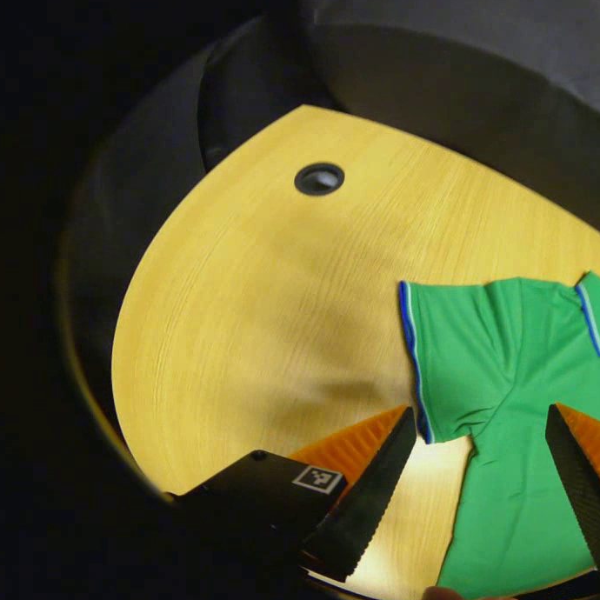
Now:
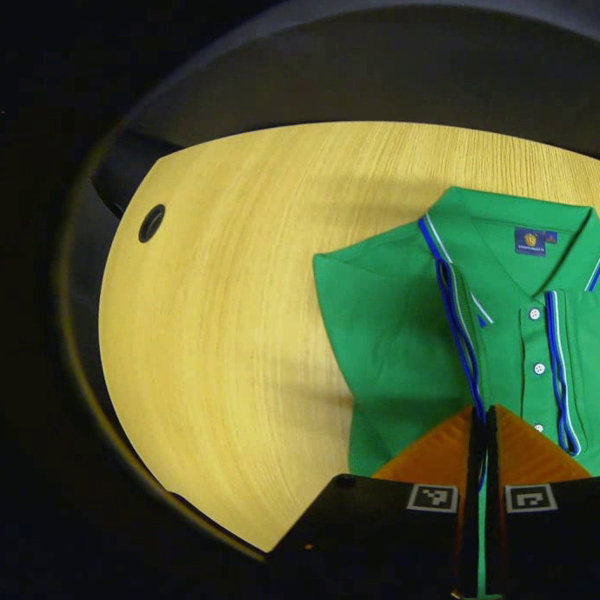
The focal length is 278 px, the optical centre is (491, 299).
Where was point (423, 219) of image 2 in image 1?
[578, 288]
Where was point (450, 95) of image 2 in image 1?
[598, 205]
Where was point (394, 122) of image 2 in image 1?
[550, 204]
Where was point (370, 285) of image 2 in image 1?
[556, 321]
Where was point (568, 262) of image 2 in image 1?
out of view
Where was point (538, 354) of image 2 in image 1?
out of view
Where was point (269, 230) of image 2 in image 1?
[484, 256]
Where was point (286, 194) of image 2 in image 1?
[493, 232]
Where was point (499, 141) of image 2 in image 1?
out of view
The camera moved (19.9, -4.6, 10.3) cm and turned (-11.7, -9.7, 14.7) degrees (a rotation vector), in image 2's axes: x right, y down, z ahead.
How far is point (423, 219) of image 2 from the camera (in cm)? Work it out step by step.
Same point in image 1: (578, 288)
Lens distortion: too large to triangulate
Estimated depth ≈ 19.9 cm
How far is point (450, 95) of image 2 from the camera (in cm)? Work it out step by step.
Same point in image 1: (598, 205)
Lens distortion: too large to triangulate
Estimated depth ≈ 19.4 cm
